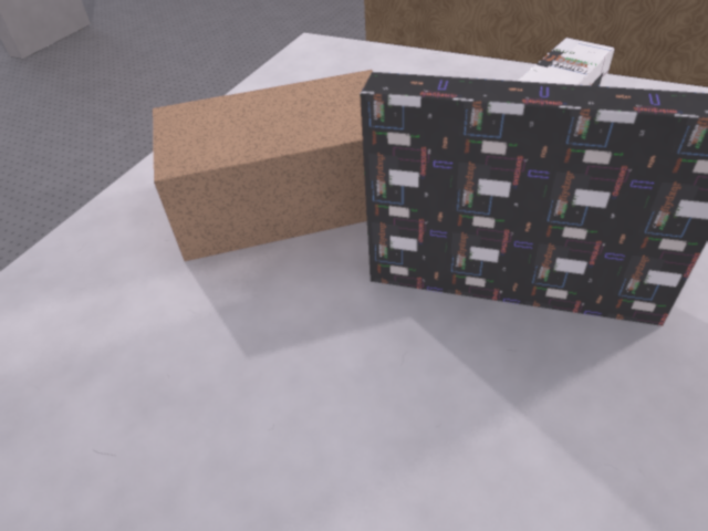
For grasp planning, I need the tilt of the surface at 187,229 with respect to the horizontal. 90 degrees
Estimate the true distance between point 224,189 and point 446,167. 19.9cm
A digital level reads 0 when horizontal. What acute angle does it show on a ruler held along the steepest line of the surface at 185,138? 0 degrees
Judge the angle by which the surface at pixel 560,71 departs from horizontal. 0 degrees
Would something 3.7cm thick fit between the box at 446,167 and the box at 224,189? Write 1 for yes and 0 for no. 1
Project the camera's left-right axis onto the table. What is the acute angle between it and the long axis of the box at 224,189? 15 degrees
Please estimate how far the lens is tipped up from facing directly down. 46 degrees
